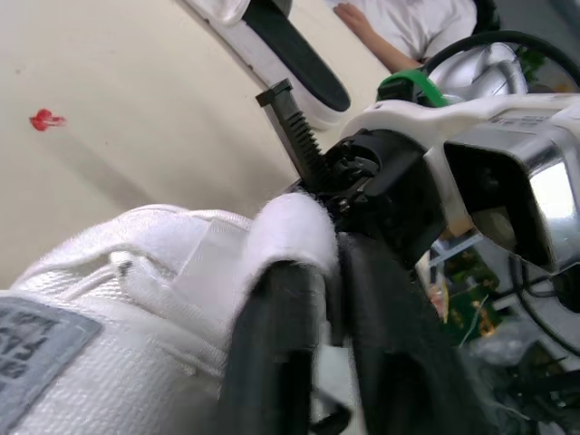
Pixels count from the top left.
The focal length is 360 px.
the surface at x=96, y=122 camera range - 0.17 meters
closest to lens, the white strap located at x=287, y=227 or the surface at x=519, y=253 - the white strap located at x=287, y=227
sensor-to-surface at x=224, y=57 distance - 0.28 meters
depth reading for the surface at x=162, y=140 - 0.20 meters
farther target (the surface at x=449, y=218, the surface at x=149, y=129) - the surface at x=149, y=129
